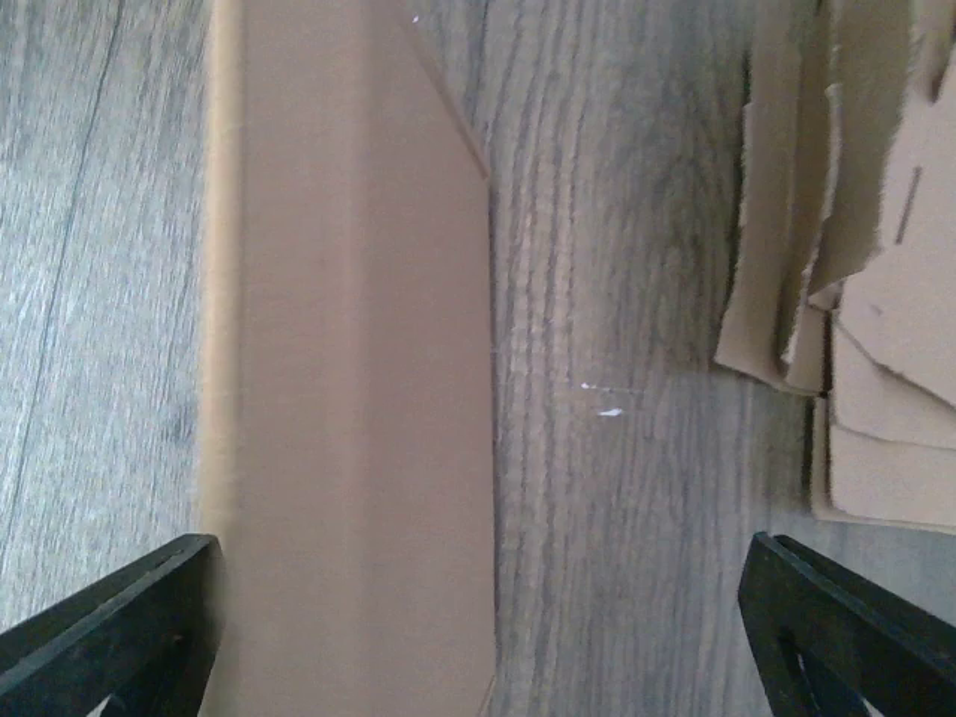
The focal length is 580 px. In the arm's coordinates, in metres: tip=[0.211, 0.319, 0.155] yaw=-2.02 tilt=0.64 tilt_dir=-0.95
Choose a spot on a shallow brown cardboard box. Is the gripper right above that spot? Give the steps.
Shallow brown cardboard box: at (293, 504)
Spot straight below the gripper: (361, 485)
Gap right in the picture ≈ -0.030 m
Gap up in the picture ≈ 0.011 m (measured parallel to the ground, though from here the point appears below the landing spot)
Picture right, in the arm's axes = (cos(yaw), sin(yaw)) = (cos(-2.02), sin(-2.02)) = (-0.434, -0.901)
Picture up, in the arm's axes = (-sin(yaw), cos(yaw)) = (0.901, -0.434)
Move = gap right · picture right + gap up · picture up = -0.030 · (-0.434, -0.901) + 0.011 · (0.901, -0.434) = (0.023, 0.022) m
Goal = tip + move = (0.211, 0.319) + (0.023, 0.022) = (0.234, 0.341) m
Distance to move = √(0.023² + 0.022²) = 0.032 m
Lined up (within 0.02 m)? 0.032 ≥ 0.02, so no
